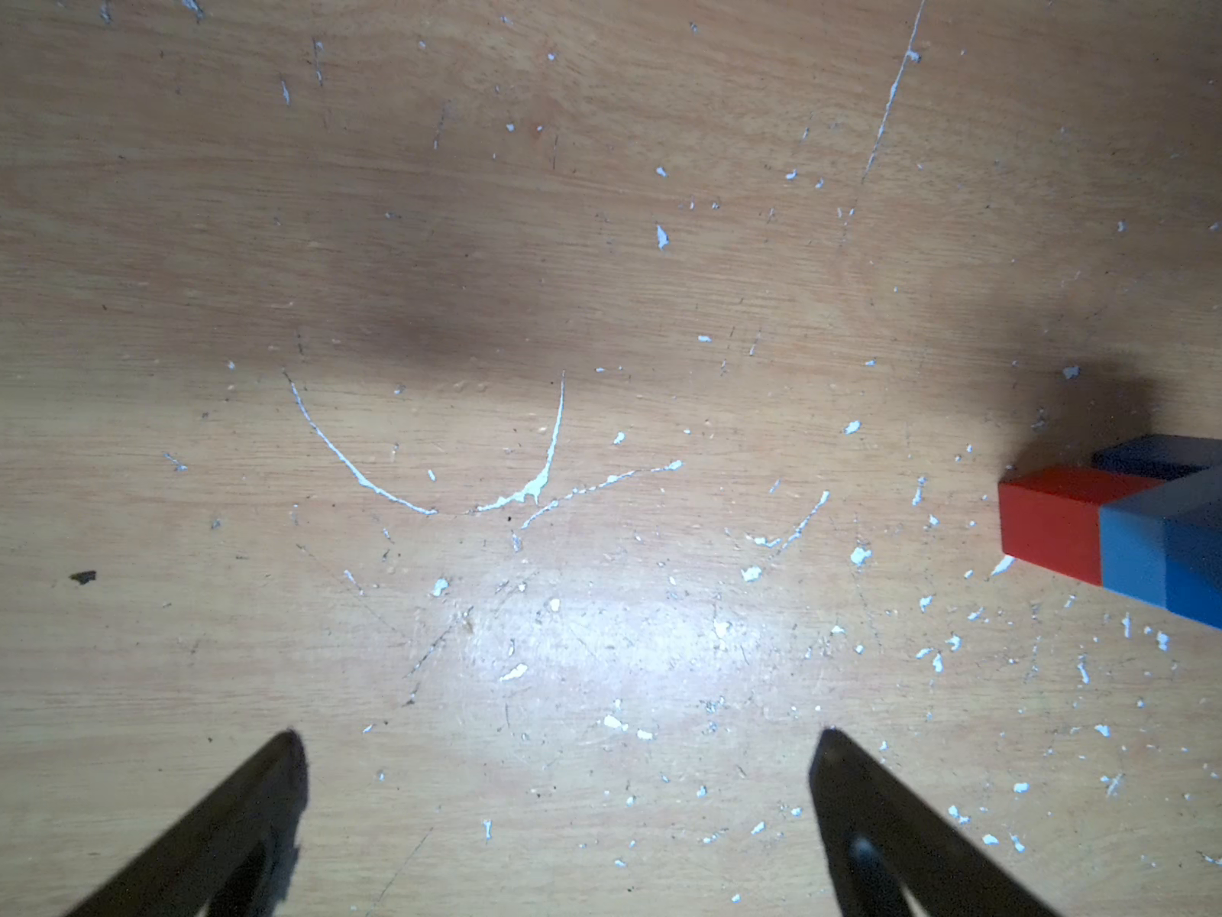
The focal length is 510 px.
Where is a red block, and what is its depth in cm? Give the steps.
Location: (1052, 504)
Endpoints: (1065, 575), (1084, 467)
Size in the image = √((1084 - 1065)² + (575 - 467)²) = 110 px
Real size ≈ 4.7 cm
Distance = focal length · real size / size in the image = 510 · 4.7 / 110 = 21.8 cm
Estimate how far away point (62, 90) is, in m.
0.159
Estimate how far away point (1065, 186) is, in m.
0.210
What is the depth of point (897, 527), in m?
0.226
